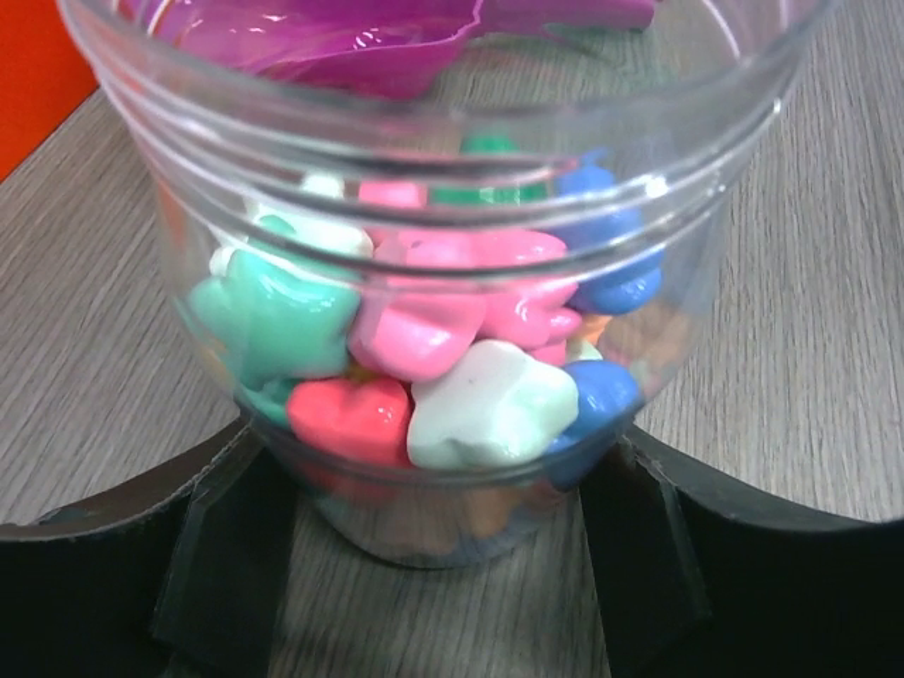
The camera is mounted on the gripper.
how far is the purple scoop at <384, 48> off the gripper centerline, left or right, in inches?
left: 0.7
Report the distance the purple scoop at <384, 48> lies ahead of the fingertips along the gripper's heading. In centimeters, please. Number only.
10.7
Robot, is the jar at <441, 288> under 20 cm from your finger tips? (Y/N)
Y
